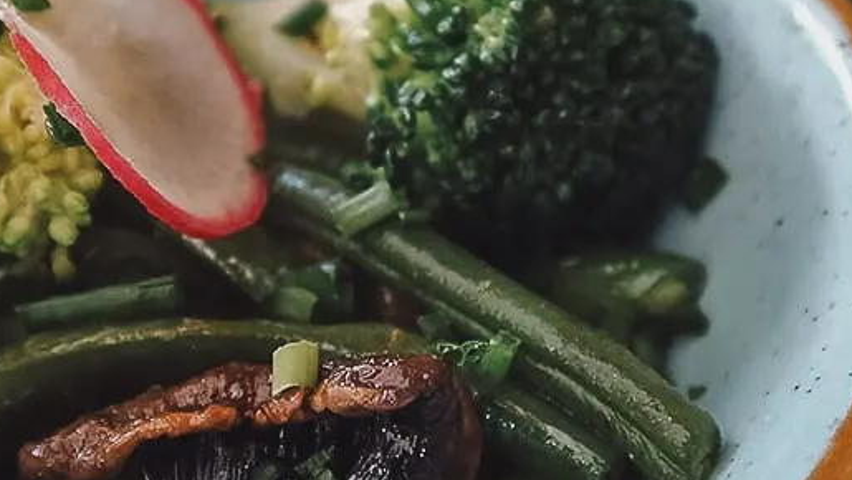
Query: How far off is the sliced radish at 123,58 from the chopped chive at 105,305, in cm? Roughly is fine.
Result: 3
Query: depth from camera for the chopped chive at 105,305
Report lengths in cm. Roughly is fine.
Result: 20
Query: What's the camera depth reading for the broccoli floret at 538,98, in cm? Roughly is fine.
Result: 21
